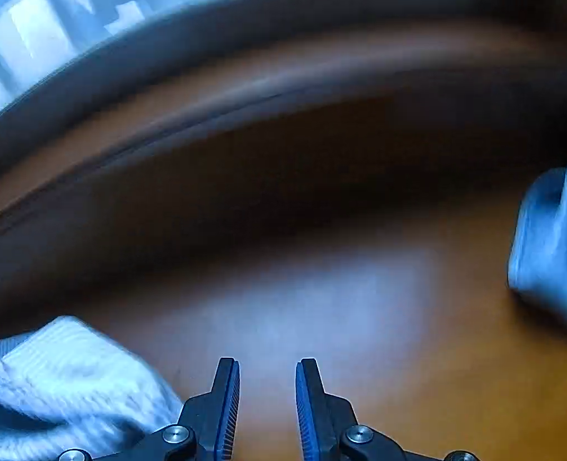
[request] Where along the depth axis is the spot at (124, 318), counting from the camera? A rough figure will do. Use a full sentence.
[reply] The spot at (124, 318) has a depth from the camera of 0.25 m.
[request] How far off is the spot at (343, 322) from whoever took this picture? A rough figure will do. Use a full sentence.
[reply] The camera's distance to the spot at (343, 322) comes out to 0.21 m.
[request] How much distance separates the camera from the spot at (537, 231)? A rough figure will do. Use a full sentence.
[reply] Along the camera's viewing axis, the spot at (537, 231) is 0.18 m out.
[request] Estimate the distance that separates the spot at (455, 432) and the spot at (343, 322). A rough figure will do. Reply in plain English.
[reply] Straight-line distance, the spot at (455, 432) to the spot at (343, 322): 0.10 m.
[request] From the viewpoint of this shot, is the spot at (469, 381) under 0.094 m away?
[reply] no
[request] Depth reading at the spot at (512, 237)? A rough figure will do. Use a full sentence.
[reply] The z-distance from the camera to the spot at (512, 237) is 0.21 m.
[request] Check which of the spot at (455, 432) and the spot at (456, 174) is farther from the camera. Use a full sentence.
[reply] Given the spot at (455, 432) and the spot at (456, 174), the farther one from the lens is the spot at (456, 174).
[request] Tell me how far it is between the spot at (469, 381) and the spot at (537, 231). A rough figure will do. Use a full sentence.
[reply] The segment joining the spot at (469, 381) and the spot at (537, 231) has a length of 0.10 m.
